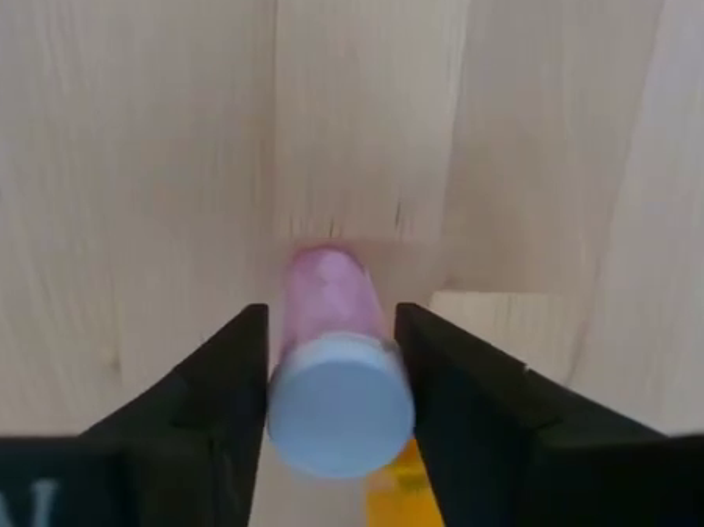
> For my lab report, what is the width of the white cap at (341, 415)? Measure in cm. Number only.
2.3
